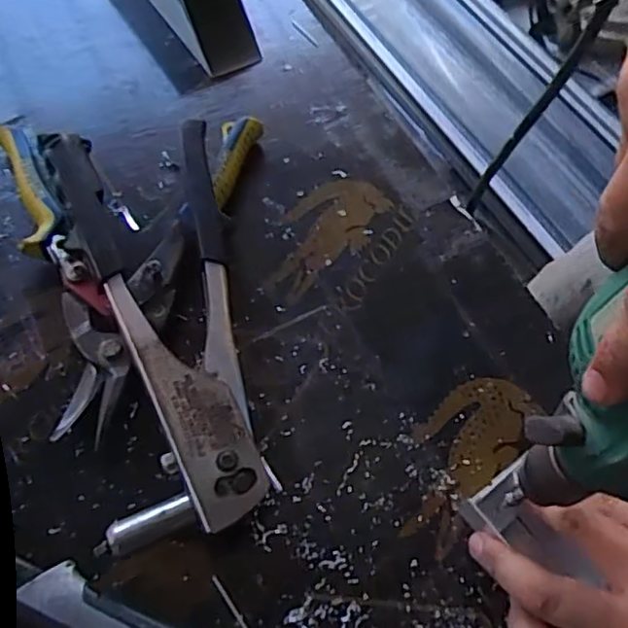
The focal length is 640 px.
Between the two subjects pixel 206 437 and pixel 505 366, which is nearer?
pixel 206 437

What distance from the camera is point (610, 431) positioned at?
228 mm

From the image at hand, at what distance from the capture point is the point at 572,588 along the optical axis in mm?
277

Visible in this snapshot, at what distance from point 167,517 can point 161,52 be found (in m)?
0.37

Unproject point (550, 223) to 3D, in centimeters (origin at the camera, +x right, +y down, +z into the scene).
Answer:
(46.7, -17.9, 126.4)

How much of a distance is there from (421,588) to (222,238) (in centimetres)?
23.4

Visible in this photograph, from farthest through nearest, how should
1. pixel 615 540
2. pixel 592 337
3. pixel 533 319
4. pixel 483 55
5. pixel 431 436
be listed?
1. pixel 483 55
2. pixel 533 319
3. pixel 431 436
4. pixel 615 540
5. pixel 592 337

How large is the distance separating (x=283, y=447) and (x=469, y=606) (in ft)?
0.40

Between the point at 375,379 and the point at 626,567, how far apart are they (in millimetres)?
157

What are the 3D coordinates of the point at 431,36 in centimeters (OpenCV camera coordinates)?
(28.1, -66.6, 153.5)

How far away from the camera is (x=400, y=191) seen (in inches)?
17.62

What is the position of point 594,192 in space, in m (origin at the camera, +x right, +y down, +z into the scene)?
(0.564, -0.244, 1.288)

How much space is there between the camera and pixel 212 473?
312mm

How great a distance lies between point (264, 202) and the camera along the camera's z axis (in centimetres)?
43.7

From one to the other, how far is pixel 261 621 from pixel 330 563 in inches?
1.68

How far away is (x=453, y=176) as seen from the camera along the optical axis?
138.7cm

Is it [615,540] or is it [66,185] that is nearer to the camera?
[615,540]

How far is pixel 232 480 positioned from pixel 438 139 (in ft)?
4.12

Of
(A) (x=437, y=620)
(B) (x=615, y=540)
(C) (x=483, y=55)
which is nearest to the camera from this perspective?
(B) (x=615, y=540)

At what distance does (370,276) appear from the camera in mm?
410

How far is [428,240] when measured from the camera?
0.43m

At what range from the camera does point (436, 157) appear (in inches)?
55.80
